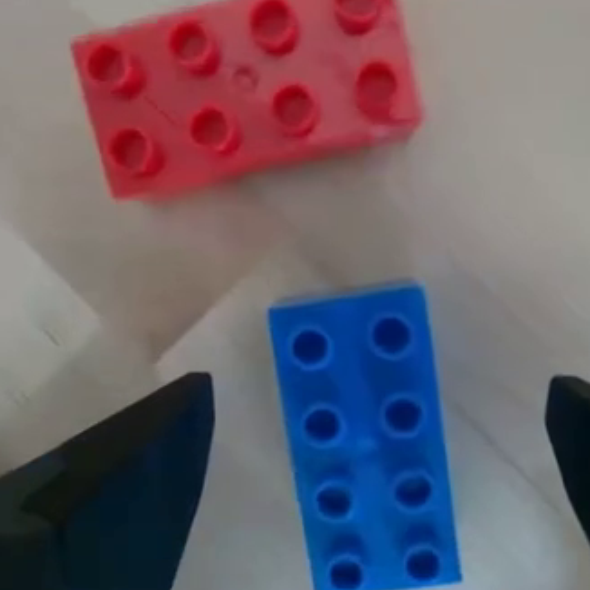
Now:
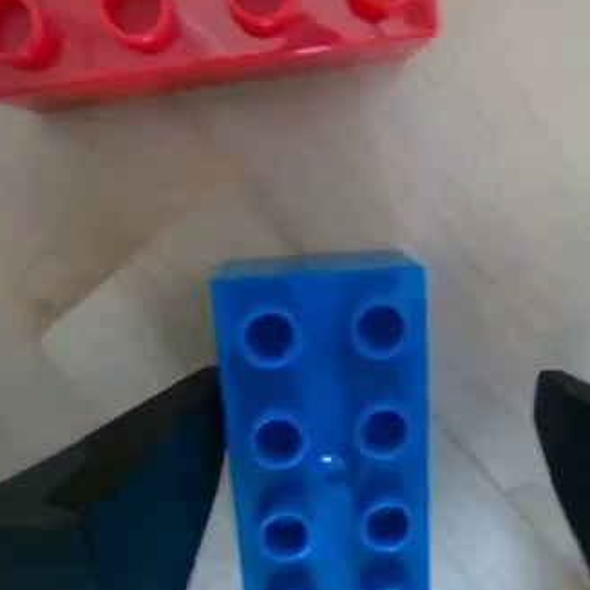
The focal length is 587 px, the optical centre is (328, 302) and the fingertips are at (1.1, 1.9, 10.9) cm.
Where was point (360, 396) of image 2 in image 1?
[382, 389]
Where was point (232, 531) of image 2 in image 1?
[294, 499]
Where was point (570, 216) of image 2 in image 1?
[562, 246]
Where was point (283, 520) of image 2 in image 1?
[330, 489]
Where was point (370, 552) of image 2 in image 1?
[402, 515]
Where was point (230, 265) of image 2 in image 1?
[285, 298]
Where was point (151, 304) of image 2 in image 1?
[235, 332]
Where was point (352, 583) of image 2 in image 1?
[391, 541]
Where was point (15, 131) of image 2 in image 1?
[136, 215]
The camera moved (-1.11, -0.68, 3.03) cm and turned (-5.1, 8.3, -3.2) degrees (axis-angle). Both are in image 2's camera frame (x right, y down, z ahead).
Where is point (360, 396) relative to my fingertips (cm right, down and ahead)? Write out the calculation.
Same point in image 1: (382, 389)
Lens distortion: small
With the camera's turn undone = (382, 389) rotated by (5.1, -8.3, 3.2) degrees = (293, 336)
Disparity in x = 293 − 360 = -67 px
Pixels from centre = 293 − 328 = -35 px
Depth = (focal length × move right − pixels from centre × move ahead) ÷ disparity = (587 × (-1.11) − (-35) × 3.03) ÷ (-67) = (-651.57 − (-106.05)) ÷ (-67) = -545.52 ÷ (-67) = 8.1 cm
Right of the camera = (x − centre x) × depth ÷ focal length = (360 − 328) × 8.1 ÷ 587 = 0.4 cm
Down from the camera = (y − centre y) × depth ÷ focal length = (396 − 302) × 8.1 ÷ 587 = 1.3 cm
Offset = (right, down, depth) − fingertips = (0.4, 1.3, 8.1) − (1.1, 1.9, 10.9) = (-0.7, -0.6, -2.8) cm
Between the fingers? maybe
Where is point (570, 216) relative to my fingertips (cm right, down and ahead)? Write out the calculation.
Same point in image 1: (562, 246)
Lens distortion: small
With the camera's turn undone = (562, 246) rotated by (5.1, -8.3, 3.2) degrees = (474, 207)
Disparity in x = 474 − 570 = -96 px
Pixels from centre = 474 − 328 = 146 px
Depth = (focal length × move right − pixels from centre × move ahead) ÷ disparity = (587 × (-1.11) − 146 × 3.03) ÷ (-96) = (-651.57 − 442.38) ÷ (-96) = -1093.95 ÷ (-96) = 11.4 cm
Right of the camera = (x − centre x) × depth ÷ focal length = (570 − 328) × 11.4 ÷ 587 = 4.7 cm
Down from the camera = (y − centre y) × depth ÷ focal length = (216 − 302) × 11.4 ÷ 587 = -1.7 cm
Offset = (right, down, depth) − fingertips = (4.7, -1.7, 11.4) − (1.1, 1.9, 10.9) = (3.6, -3.6, 0.5) cm
Between the fingers? no
